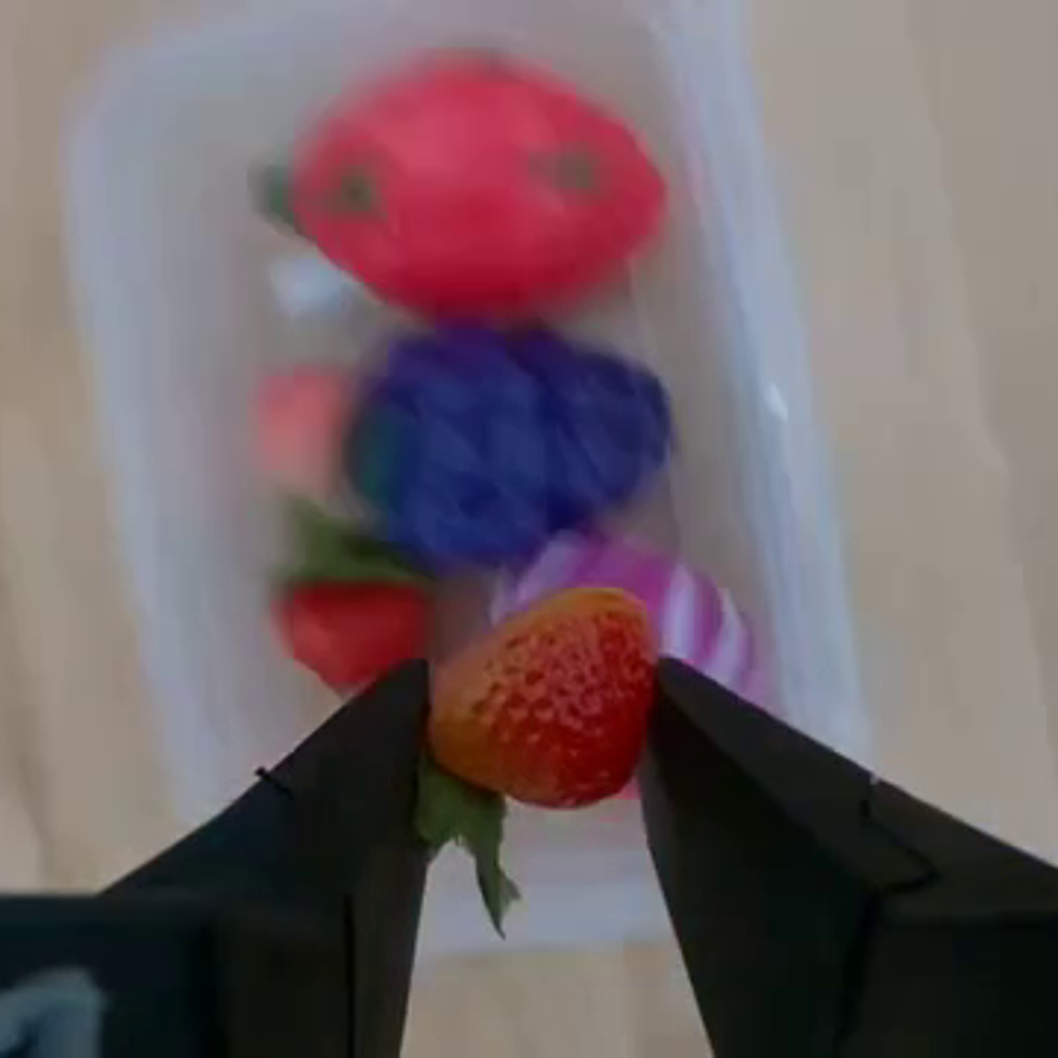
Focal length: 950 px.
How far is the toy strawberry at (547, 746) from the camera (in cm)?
9.7
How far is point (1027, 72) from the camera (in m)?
0.187
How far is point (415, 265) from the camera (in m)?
0.173
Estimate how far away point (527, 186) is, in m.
0.166
